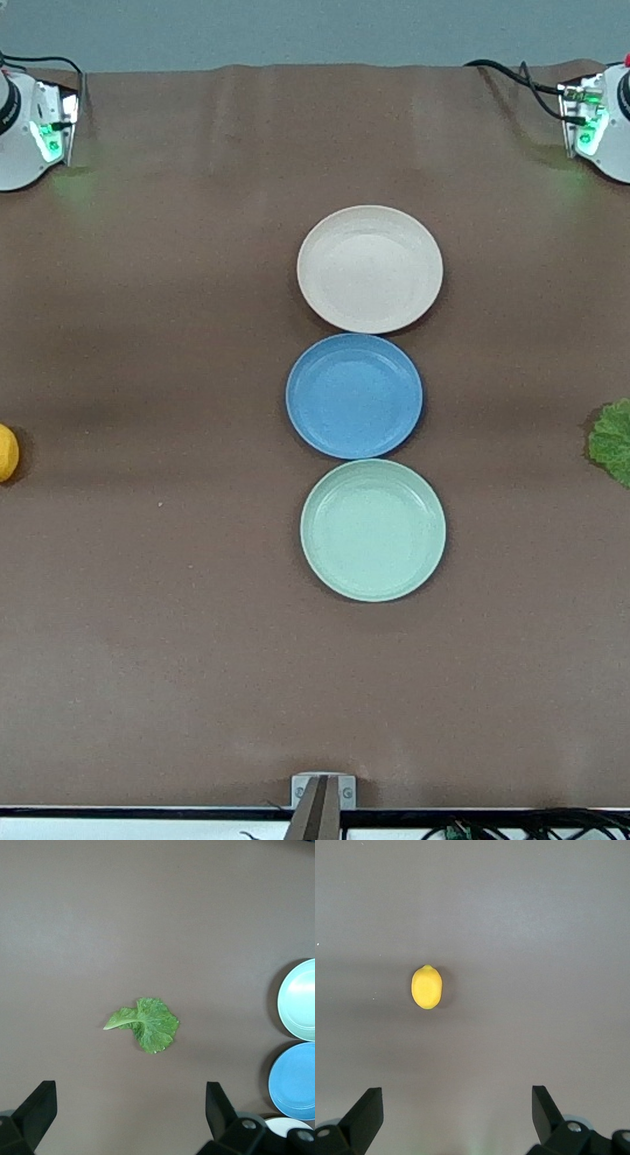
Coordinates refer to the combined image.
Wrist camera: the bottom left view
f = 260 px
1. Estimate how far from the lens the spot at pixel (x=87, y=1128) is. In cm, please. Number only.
62.8
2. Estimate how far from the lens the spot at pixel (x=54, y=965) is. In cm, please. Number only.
58.6
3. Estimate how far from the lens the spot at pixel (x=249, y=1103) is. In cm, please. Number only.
64.7
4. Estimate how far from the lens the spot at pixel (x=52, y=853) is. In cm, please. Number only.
56.1
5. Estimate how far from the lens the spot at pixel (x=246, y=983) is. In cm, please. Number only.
61.8
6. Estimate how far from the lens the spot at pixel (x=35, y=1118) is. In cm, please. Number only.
12.0
